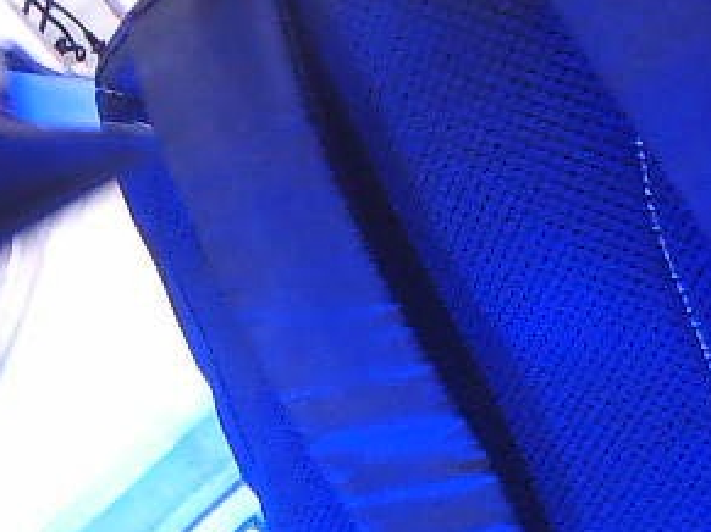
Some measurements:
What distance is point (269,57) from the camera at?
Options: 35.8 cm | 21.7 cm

35.8 cm

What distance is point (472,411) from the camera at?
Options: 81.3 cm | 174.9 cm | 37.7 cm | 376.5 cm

37.7 cm

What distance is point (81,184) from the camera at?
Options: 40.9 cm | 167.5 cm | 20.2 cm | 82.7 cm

40.9 cm

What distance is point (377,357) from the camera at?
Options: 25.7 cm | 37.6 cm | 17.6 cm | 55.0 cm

37.6 cm

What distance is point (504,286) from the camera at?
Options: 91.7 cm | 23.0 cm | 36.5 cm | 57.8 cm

36.5 cm

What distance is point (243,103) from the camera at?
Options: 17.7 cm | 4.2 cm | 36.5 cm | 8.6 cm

36.5 cm

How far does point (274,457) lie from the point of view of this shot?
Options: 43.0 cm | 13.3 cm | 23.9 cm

43.0 cm

